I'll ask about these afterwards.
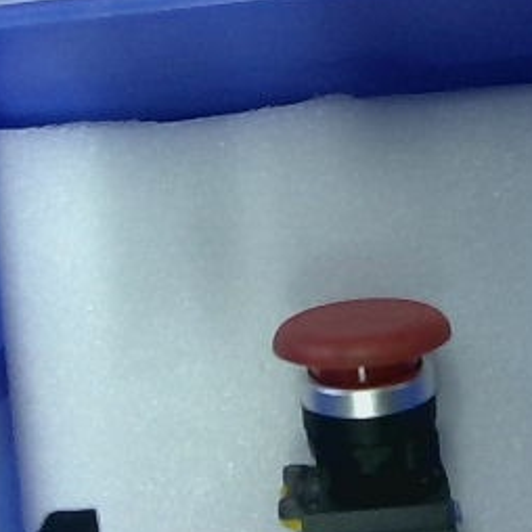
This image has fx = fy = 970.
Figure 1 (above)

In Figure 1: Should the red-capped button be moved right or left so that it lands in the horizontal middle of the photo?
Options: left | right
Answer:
left
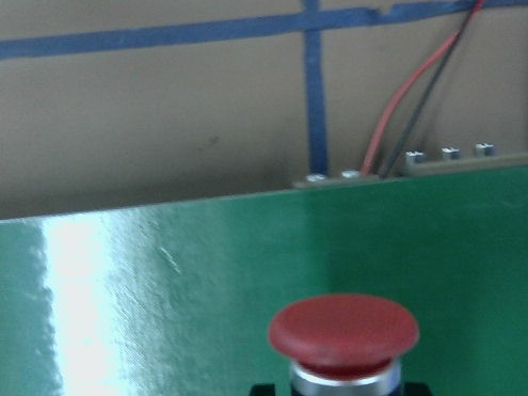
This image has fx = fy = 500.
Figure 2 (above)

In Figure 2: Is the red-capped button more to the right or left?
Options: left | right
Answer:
right
